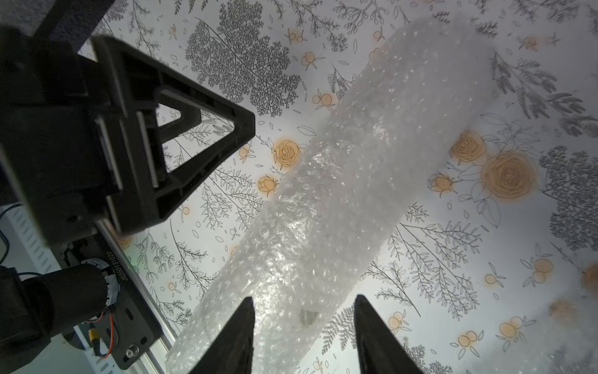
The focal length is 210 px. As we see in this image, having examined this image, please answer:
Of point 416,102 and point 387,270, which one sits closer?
point 416,102

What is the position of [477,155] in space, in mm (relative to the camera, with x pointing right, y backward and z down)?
(161, -192, -28)

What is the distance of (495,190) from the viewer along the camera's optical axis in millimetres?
188

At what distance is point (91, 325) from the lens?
255 millimetres

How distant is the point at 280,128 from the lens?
0.755 ft

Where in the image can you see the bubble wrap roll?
(356,194)

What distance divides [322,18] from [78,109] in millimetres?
231

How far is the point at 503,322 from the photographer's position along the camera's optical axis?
18.5cm

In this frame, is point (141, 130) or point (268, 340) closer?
point (141, 130)

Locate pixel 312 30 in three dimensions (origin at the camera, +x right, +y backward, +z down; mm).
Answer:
(11, -225, -158)

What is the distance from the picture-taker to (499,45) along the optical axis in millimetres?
190

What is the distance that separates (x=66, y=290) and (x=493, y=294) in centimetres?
43.0

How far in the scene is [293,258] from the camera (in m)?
0.14

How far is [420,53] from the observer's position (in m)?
0.14

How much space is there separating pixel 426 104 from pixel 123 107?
0.528 feet

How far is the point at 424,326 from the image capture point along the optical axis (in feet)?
0.65

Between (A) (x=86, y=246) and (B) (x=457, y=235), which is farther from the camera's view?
(A) (x=86, y=246)
